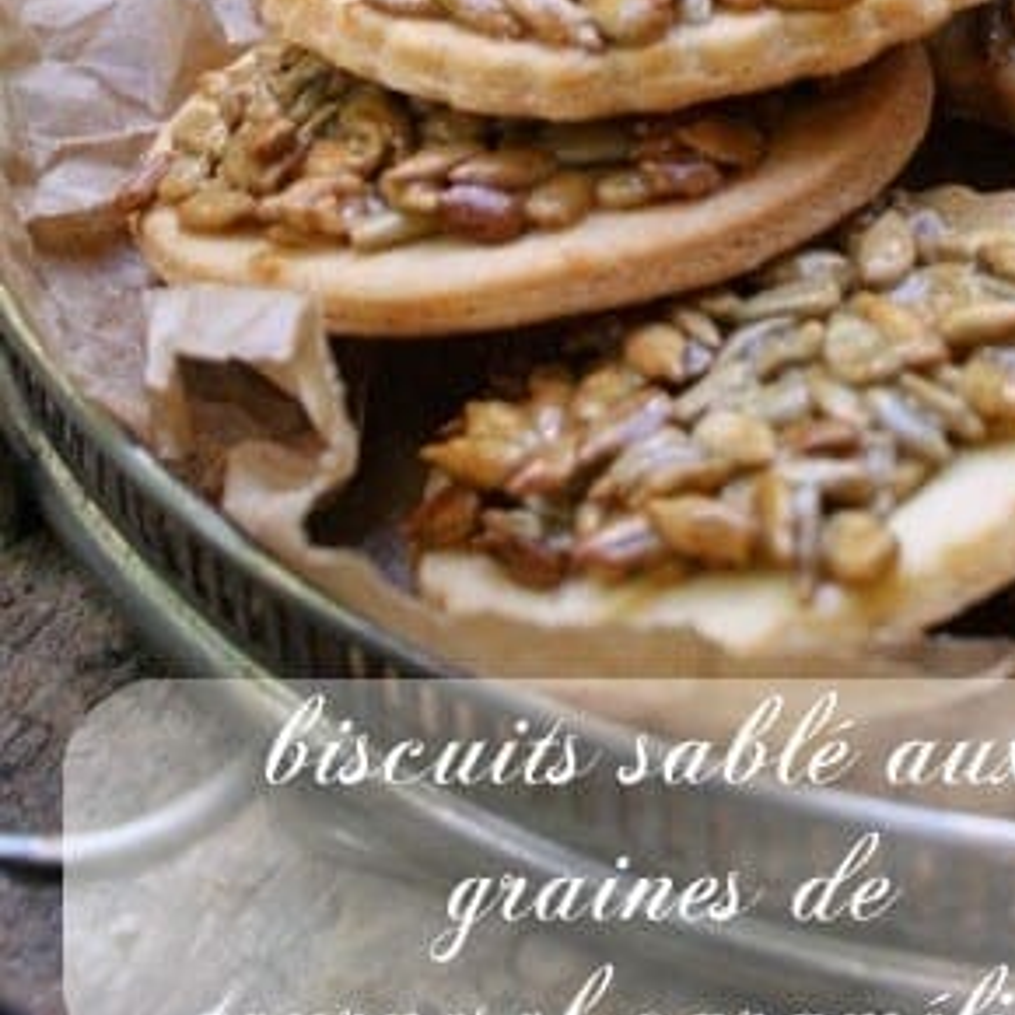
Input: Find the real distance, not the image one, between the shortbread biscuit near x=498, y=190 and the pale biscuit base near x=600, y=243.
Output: The distance is about 1.2 centimetres.
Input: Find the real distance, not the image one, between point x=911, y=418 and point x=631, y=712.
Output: The distance is about 3.7 centimetres.
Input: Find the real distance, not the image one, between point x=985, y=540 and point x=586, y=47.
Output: The distance is about 6.0 centimetres.
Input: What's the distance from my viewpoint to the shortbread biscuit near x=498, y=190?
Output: The depth is 41.9 centimetres.
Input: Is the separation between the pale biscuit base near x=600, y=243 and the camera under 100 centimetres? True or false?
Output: True.
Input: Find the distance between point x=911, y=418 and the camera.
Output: Looks like 40.3 centimetres.
